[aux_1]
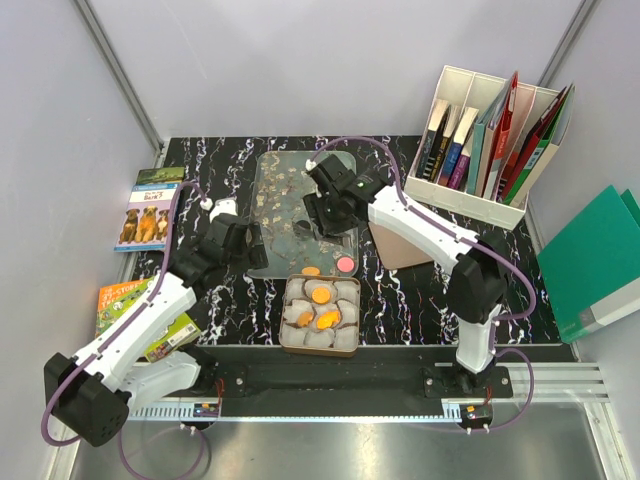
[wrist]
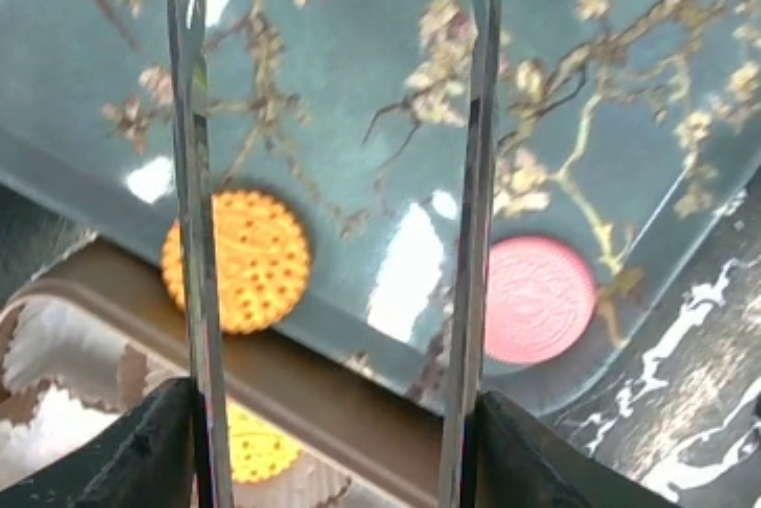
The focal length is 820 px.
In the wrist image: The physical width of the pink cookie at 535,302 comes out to 3.6 centimeters.
